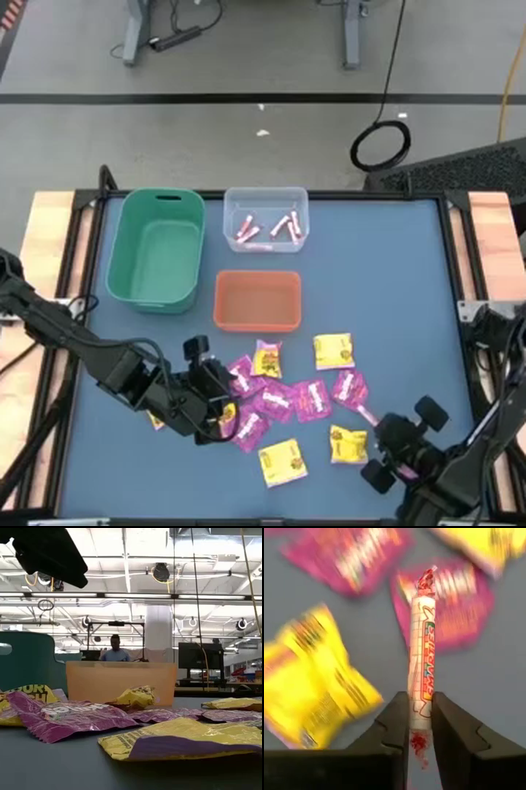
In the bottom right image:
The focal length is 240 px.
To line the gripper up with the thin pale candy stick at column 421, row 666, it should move 0.2 centimeters left and 1.6 centimeters up.
